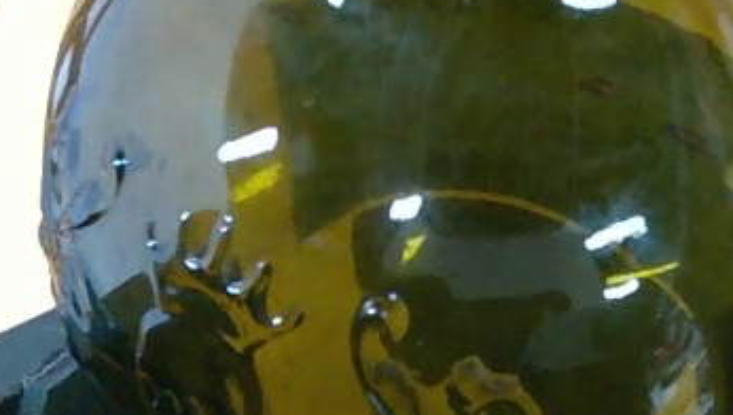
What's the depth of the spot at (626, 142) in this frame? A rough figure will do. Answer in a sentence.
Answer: The distance between the lens and the spot at (626, 142) is 6 cm.
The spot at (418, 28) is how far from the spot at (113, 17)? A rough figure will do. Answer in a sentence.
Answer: Taking depth into account, the spot at (113, 17) and the spot at (418, 28) are 3 cm apart.
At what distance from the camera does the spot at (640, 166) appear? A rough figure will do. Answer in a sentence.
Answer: The distance between the camera and the spot at (640, 166) comes out to 6 cm.
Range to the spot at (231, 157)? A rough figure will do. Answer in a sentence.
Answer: The spot at (231, 157) has a depth from the camera of 7 cm.
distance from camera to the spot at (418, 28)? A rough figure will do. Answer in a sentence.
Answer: The distance between the lens and the spot at (418, 28) is 7 cm.
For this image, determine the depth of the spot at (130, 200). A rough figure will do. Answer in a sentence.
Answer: In camera coordinates, the spot at (130, 200) has a depth of 8 cm.
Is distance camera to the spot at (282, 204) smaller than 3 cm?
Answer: Nope.
